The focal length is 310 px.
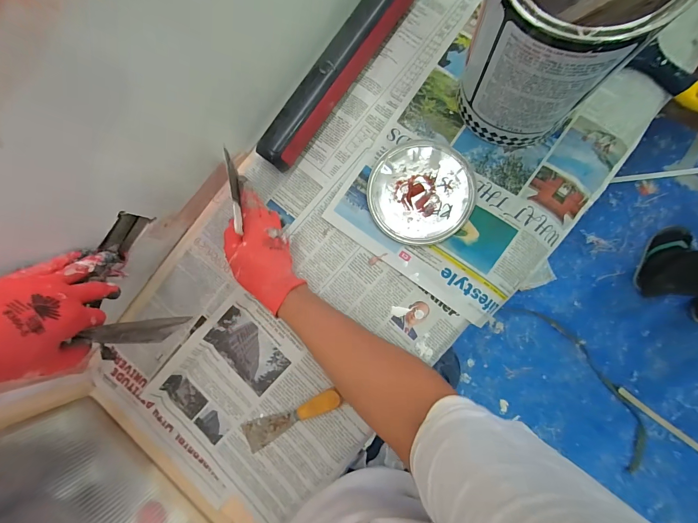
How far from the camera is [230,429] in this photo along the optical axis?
0.49m

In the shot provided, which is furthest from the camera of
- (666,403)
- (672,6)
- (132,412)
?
(666,403)

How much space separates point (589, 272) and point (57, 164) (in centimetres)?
155.4

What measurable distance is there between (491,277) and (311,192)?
296 millimetres

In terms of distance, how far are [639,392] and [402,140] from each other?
143.1 centimetres

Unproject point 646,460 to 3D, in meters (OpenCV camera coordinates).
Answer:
(1.135, 0.759, 1.186)

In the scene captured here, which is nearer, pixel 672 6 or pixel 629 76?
pixel 672 6

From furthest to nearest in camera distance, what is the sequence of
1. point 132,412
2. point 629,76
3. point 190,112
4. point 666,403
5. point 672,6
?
1. point 666,403
2. point 132,412
3. point 629,76
4. point 190,112
5. point 672,6

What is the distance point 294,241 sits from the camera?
488mm

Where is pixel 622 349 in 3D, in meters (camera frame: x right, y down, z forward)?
(1.047, 0.339, 1.192)

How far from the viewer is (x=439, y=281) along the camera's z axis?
449 mm

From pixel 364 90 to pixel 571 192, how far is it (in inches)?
13.30

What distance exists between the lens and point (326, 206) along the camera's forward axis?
48.3cm

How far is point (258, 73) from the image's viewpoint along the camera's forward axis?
1.450 feet

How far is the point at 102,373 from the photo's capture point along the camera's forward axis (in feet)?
1.72

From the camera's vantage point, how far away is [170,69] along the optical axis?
33.7cm

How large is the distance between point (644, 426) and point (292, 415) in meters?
1.46

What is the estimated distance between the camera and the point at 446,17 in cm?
47.2

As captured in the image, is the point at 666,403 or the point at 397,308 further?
the point at 666,403

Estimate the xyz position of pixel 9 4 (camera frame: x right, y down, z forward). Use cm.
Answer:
(-22.7, -17.2, 20.8)

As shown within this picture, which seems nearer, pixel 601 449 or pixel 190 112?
pixel 190 112

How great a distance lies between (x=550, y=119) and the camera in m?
0.38

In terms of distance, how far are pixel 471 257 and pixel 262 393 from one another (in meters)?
0.37
